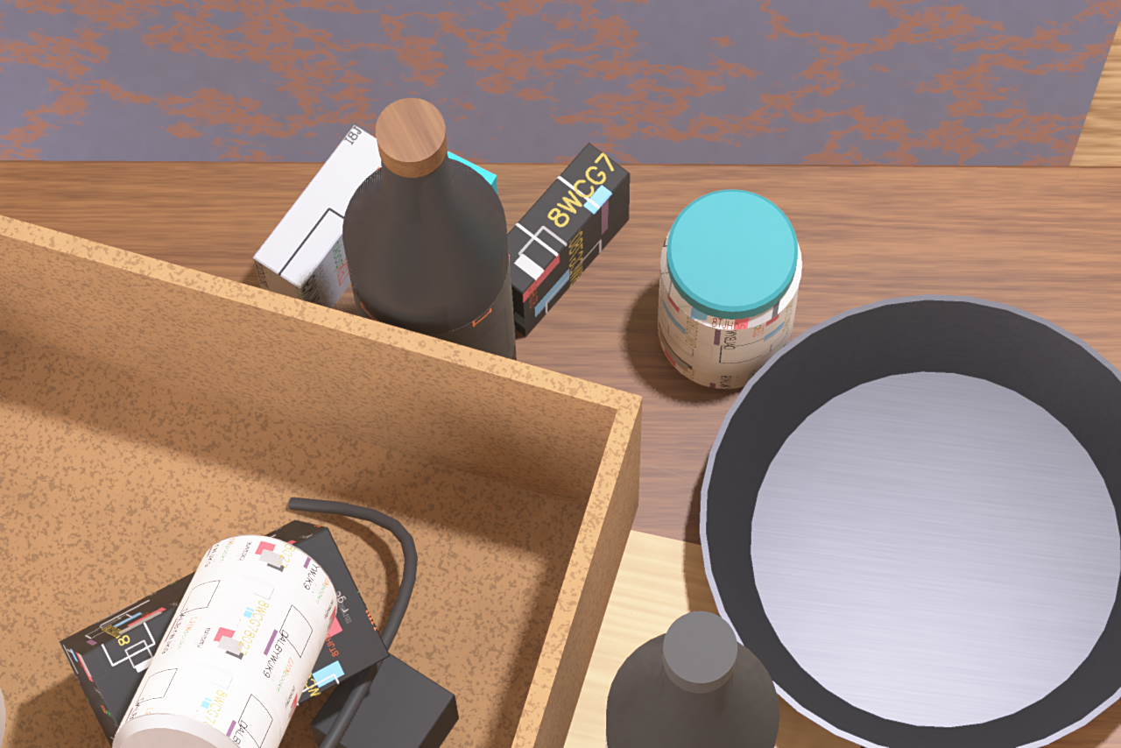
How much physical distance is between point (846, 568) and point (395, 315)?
0.283m

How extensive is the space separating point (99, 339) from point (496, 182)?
221 mm

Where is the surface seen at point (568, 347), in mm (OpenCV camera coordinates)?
(4, -14, 1664)

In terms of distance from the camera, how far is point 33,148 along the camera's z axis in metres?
2.436

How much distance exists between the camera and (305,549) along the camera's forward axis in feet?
4.927

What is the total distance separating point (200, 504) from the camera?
1636 millimetres

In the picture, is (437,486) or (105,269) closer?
(105,269)

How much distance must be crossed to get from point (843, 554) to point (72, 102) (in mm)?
934

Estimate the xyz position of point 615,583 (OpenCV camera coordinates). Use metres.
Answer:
(0.028, 0.106, 1.622)

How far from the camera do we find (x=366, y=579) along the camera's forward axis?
1.621 metres

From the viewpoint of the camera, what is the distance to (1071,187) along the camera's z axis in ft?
5.546

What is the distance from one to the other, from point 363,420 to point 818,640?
0.828 ft

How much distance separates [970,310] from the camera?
5.330 ft

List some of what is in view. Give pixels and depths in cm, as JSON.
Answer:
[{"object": "jar", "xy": [728, 287], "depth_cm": 155.2}]

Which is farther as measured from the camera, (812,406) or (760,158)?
(760,158)

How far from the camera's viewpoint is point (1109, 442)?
1.624 metres

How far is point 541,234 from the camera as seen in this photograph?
161.6 centimetres

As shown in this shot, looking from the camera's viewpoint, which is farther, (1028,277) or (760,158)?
(760,158)
